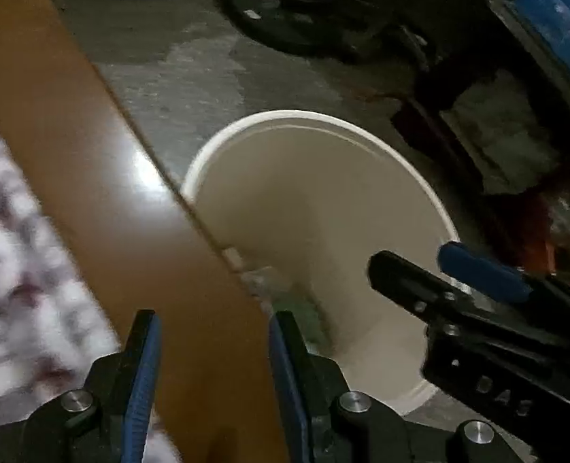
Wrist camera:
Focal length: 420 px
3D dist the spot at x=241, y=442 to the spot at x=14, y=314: 9.6 cm.
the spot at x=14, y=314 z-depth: 11.1 cm.
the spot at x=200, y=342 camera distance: 15.8 cm.
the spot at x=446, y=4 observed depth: 97.9 cm.
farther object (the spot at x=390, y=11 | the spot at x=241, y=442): The spot at x=390, y=11.
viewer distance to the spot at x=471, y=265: 21.5 cm.
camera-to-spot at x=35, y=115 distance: 16.9 cm.
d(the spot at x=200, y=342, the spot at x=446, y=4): 116.6 cm.
